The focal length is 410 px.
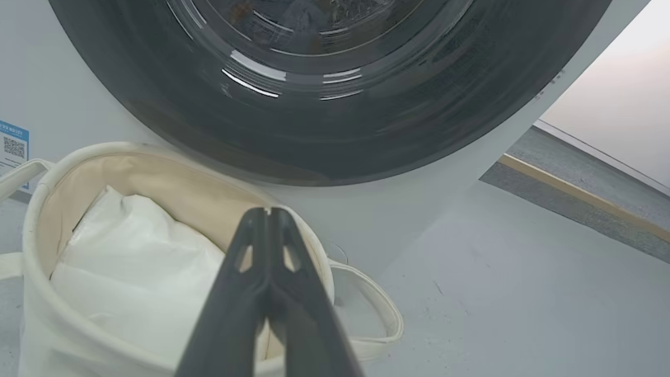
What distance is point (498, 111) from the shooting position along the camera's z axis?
419 millimetres

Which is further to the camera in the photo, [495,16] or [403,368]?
[403,368]

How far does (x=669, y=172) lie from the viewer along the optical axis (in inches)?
75.12

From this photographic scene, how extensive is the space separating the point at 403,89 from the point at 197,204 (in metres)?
0.291

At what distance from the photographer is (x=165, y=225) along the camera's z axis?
0.505 m

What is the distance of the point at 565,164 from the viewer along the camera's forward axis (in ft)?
4.949

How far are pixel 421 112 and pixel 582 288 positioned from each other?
1037mm

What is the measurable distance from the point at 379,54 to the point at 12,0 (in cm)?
38.7

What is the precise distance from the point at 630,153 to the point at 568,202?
0.595 meters

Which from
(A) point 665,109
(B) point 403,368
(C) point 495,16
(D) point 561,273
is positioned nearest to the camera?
(C) point 495,16

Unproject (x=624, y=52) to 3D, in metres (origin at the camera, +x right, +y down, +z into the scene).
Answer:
(0.986, -0.469, 1.494)

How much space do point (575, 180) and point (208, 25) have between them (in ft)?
4.601

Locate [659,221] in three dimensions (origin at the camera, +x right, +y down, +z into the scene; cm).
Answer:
(115.7, 11.7, 159.6)

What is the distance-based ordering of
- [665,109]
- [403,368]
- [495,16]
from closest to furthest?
[495,16]
[403,368]
[665,109]

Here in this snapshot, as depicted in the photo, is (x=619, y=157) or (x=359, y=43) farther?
(x=619, y=157)

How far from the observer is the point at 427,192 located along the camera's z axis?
54.6 cm

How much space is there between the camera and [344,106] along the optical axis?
44.6 cm

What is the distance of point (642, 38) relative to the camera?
1.469 metres

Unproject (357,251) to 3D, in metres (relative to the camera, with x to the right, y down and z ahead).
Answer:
(0.030, 0.095, 0.625)

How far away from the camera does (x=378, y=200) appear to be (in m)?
0.552

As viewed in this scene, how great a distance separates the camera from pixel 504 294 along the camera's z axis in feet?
3.304

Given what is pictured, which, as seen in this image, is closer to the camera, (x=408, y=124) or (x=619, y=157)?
(x=408, y=124)

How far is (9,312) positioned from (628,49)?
6.081 ft
